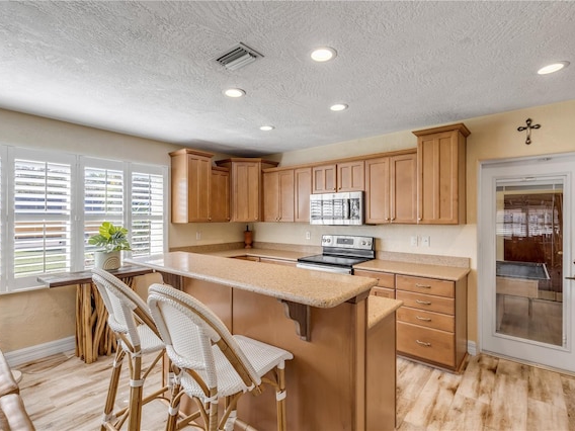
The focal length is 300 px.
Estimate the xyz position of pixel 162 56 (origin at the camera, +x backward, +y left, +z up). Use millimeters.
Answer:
(-1959, 808, 1033)

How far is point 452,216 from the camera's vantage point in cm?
300

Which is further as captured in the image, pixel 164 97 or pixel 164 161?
pixel 164 161

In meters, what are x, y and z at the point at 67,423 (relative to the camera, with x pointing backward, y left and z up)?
(-2.18, 1.58, -1.49)

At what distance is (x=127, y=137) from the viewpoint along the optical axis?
3888 mm

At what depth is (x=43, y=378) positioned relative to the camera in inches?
110

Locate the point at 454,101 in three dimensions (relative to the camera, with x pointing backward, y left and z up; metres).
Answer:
(-2.70, -1.52, 1.04)

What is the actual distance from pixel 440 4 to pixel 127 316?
2.19 m

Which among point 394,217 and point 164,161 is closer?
point 394,217

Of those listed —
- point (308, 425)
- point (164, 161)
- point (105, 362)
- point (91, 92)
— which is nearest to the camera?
point (308, 425)

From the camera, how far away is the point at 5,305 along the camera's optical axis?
3038 millimetres

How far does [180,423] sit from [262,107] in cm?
253

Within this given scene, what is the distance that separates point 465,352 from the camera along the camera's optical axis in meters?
3.11

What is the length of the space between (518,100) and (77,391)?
15.2 feet

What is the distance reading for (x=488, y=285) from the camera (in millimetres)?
3202

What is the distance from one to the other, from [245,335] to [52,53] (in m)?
2.17

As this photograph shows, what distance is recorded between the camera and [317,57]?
193 cm

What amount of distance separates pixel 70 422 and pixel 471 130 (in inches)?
173

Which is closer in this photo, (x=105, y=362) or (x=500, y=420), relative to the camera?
(x=500, y=420)

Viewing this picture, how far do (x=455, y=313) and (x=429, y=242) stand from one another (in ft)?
3.13

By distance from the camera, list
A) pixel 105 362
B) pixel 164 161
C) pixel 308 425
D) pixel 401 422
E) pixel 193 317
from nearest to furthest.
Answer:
1. pixel 193 317
2. pixel 308 425
3. pixel 401 422
4. pixel 105 362
5. pixel 164 161

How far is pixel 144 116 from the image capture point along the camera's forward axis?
3173mm

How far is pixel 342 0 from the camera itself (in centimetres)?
143
